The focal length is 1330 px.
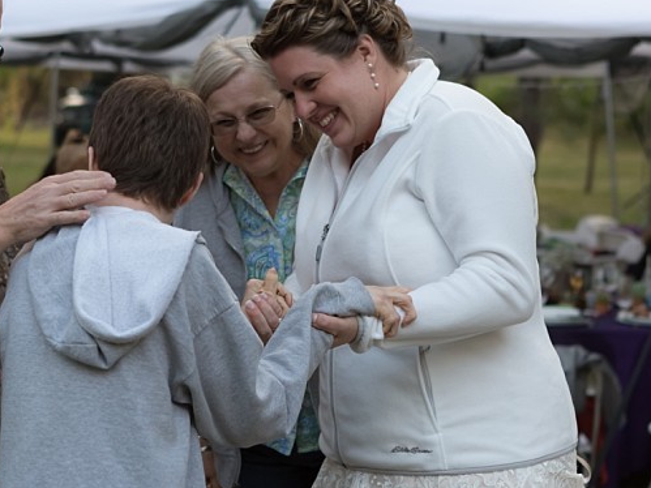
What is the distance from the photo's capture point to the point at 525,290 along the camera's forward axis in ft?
7.46

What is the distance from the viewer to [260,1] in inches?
222

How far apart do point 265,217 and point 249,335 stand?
0.82 m

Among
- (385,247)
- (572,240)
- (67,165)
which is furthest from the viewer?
(572,240)

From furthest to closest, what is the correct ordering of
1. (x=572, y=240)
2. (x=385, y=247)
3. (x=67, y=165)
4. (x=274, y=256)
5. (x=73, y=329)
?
(x=572, y=240), (x=67, y=165), (x=274, y=256), (x=385, y=247), (x=73, y=329)

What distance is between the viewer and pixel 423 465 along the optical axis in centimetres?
236

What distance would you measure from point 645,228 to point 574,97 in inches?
515

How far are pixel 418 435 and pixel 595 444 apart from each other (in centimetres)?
352

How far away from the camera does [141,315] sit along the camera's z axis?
1.92 m

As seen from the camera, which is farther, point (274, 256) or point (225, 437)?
point (274, 256)

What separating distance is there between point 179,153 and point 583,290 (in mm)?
4589

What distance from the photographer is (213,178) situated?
2870mm

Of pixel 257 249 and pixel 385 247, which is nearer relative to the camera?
pixel 385 247

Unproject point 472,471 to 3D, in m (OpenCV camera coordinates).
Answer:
(0.26, 0.40, 2.35)

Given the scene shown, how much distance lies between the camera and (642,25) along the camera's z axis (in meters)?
5.42

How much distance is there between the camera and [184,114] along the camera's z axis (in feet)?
6.68

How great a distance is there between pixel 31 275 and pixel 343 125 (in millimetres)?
678

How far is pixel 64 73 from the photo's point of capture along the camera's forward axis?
19.4 meters

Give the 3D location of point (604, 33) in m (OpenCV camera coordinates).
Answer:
(1.12, -0.85, 5.42)

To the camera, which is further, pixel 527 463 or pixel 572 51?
pixel 572 51

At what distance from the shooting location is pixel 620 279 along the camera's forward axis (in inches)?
259

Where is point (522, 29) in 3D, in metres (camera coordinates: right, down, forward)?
(0.81, -0.88, 5.50)

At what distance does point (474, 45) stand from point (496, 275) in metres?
3.95
